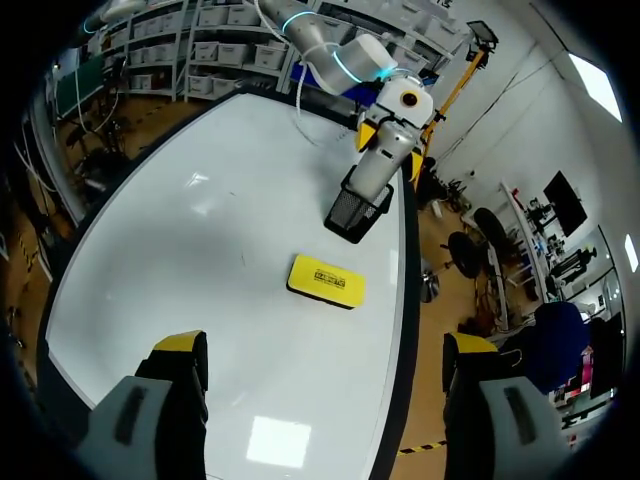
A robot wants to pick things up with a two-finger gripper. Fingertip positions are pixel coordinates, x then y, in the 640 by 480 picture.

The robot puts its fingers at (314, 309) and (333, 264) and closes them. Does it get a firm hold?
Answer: Yes

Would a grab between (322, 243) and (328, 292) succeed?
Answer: No

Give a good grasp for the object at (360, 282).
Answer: [[322, 314], [331, 262]]

